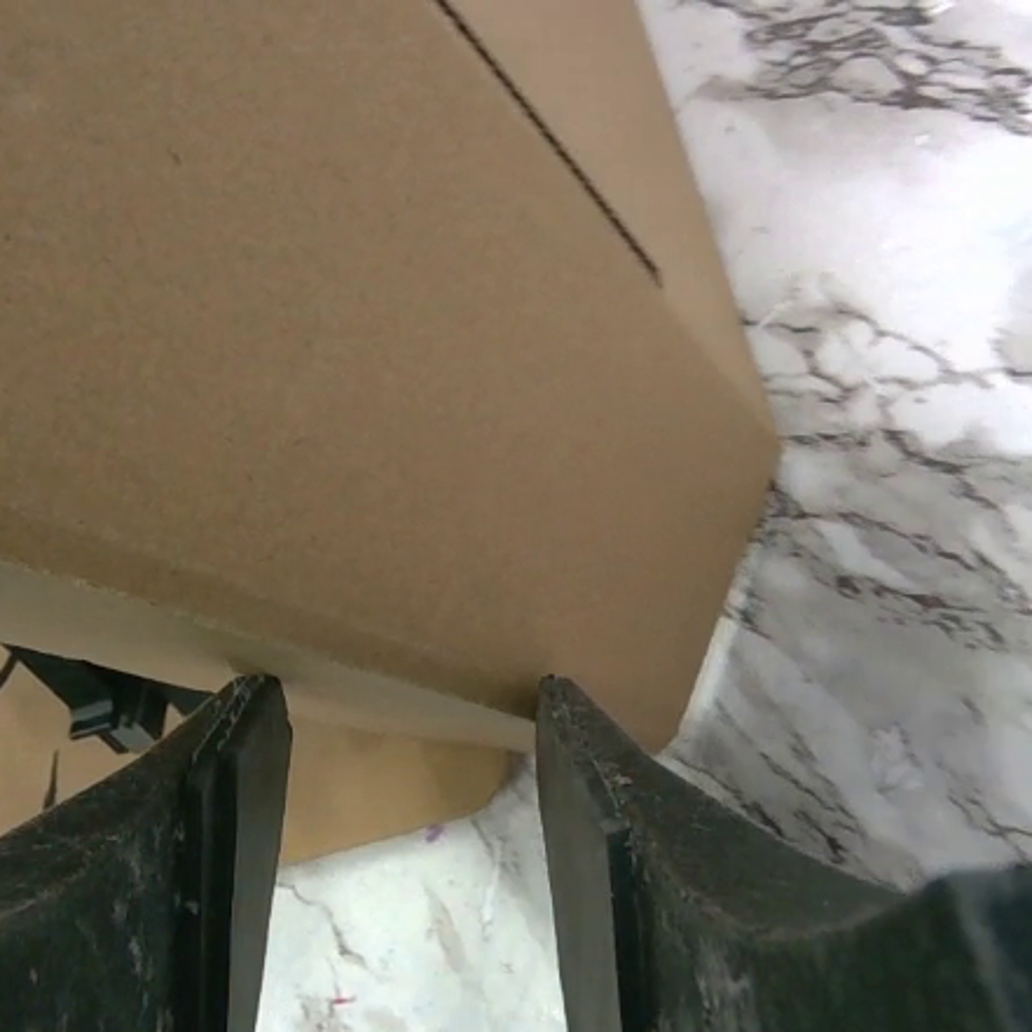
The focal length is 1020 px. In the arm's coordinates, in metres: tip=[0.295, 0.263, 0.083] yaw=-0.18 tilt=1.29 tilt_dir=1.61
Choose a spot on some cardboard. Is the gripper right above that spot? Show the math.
Cardboard: at (97, 333)
Going straight down, the gripper lands at: (408, 696)
Offset right in the image ≈ 0.024 m (as if seen from straight overhead; perspective puts the point's pixel left of the landing spot)
Offset up in the image ≈ 0.015 m
Image right, in the arm's axes = (cos(yaw), sin(yaw)) = (cos(-0.18), sin(-0.18)) = (0.984, -0.179)
Image up, in the arm's axes = (-sin(yaw), cos(yaw)) = (0.179, 0.984)
Move = offset right × image right + offset up × image up = 0.024 × (0.984, -0.179) + 0.015 × (0.179, 0.984) = (0.026, 0.010) m
Goal = tip + move = (0.295, 0.263) + (0.026, 0.010) = (0.321, 0.273) m
Length of the move = √(0.026² + 0.010²) = 0.028 m
Lined up (within 0.02 m)? 0.028 ≥ 0.02, so no
